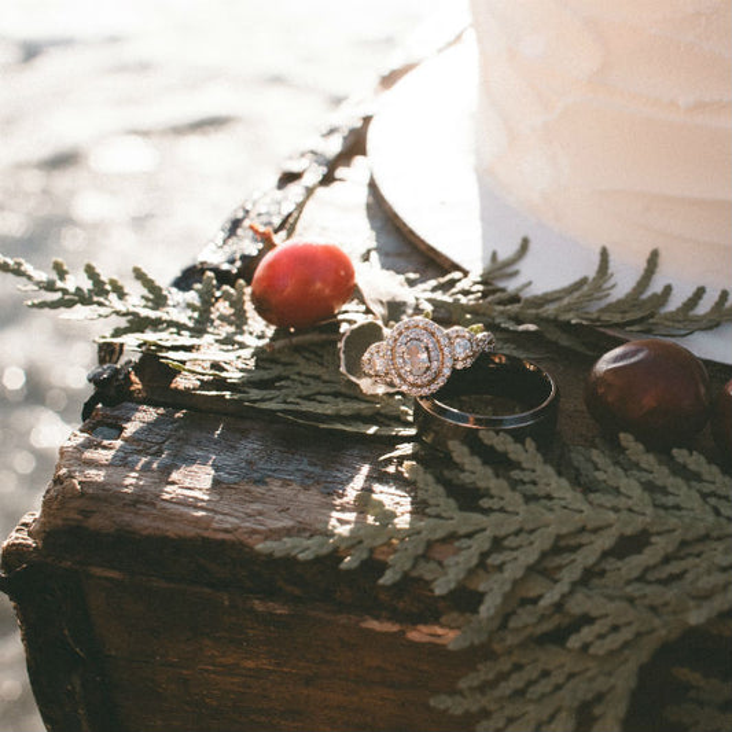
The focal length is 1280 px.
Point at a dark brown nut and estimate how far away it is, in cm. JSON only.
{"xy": [650, 392], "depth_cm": 19.0}
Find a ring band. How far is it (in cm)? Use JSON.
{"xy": [500, 394], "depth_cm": 20.6}
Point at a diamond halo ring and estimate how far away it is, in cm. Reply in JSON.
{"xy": [423, 355], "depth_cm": 19.6}
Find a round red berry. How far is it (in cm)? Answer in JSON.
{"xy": [302, 283], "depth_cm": 21.6}
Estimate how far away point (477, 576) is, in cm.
18.3
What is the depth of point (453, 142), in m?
0.288
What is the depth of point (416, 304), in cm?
23.3
